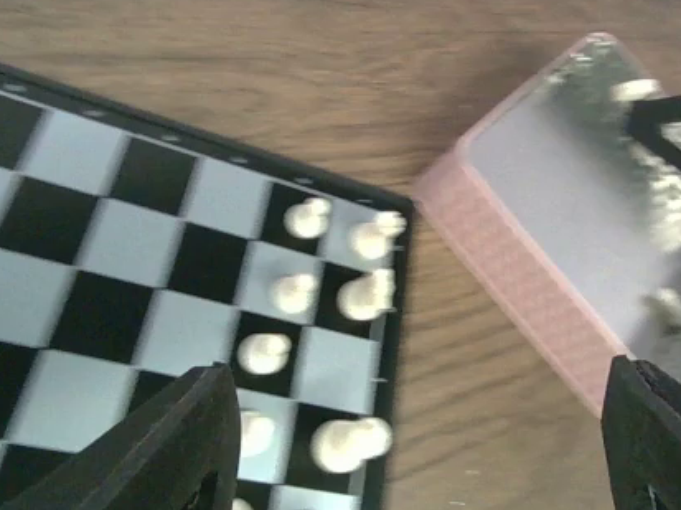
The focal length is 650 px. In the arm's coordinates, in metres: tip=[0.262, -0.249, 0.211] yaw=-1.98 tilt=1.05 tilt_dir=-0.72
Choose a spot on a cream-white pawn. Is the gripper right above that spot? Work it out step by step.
Cream-white pawn: pixel (343, 444)
Where the gripper would land: (182, 490)
Error right in the image ≈ 0.053 m
Error up in the image ≈ 0.016 m
Image right, in the arm's axes = (cos(yaw), sin(yaw)) = (cos(-1.98), sin(-1.98)) = (-0.398, -0.917)
Image up, in the arm's axes = (-sin(yaw), cos(yaw)) = (0.917, -0.398)
Move = error right * image right + error up * image up = 0.053 * (-0.398, -0.917) + 0.016 * (0.917, -0.398) = (-0.006, -0.055) m
Goal = tip + move = (0.262, -0.249) + (-0.006, -0.055) = (0.256, -0.304) m
Length of the move = sqrt((-0.006)^2 + (-0.055)^2) = 0.055 m
Lined up (within 0.02 m)? 0.055 >= 0.02, so no
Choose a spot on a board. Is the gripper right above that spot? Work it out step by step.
Board: pixel (88, 246)
Where the gripper would land: (182, 490)
Error right in the image ≈ -0.054 m
Error up in the image ≈ 0.084 m
Image right, in the arm's axes = (cos(yaw), sin(yaw)) = (cos(-1.98), sin(-1.98)) = (-0.398, -0.917)
Image up, in the arm's axes = (-sin(yaw), cos(yaw)) = (0.917, -0.398)
Move = error right * image right + error up * image up = -0.054 * (-0.398, -0.917) + 0.084 * (0.917, -0.398) = (0.099, 0.016) m
Goal = tip + move = (0.262, -0.249) + (0.099, 0.016) = (0.361, -0.233) m
Length of the move = sqrt(0.099^2 + 0.016^2) = 0.100 m
Lined up (within 0.02 m)? 0.100 >= 0.02, so no
